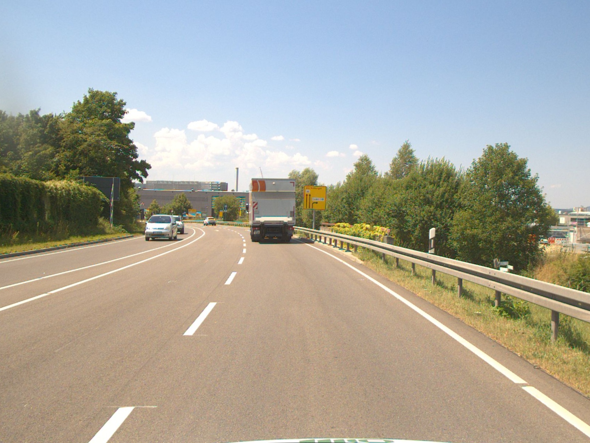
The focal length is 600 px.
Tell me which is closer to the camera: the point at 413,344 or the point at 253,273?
the point at 413,344

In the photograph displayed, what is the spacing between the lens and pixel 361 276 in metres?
15.3

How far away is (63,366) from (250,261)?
13.9m

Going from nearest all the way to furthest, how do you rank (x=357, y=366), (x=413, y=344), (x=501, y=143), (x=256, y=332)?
(x=357, y=366) → (x=413, y=344) → (x=256, y=332) → (x=501, y=143)

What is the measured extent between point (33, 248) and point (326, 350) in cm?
2101

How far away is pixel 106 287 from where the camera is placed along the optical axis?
12.7 m

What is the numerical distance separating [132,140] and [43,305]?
4806 cm

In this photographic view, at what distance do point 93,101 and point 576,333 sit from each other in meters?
52.4

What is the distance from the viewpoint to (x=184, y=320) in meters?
8.84

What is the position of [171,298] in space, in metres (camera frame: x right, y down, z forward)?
(-2.27, 1.36, 11.09)

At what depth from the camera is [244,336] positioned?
7.73 metres

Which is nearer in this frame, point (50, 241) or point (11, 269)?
point (11, 269)

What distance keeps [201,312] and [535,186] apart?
32308mm

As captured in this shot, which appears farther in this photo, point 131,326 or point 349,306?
point 349,306

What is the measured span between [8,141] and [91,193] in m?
6.79

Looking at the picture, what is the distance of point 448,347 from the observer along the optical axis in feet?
22.9

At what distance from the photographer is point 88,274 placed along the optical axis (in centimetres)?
1564

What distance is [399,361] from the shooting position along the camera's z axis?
21.0ft

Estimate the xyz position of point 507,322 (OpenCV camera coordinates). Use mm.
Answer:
(3013, 1364, 8327)

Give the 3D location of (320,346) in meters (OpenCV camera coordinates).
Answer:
(0.30, 1.40, 6.97)

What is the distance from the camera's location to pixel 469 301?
10191 millimetres

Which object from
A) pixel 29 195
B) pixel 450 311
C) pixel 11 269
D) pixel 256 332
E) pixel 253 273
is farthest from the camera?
pixel 29 195

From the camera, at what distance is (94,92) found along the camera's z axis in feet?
177
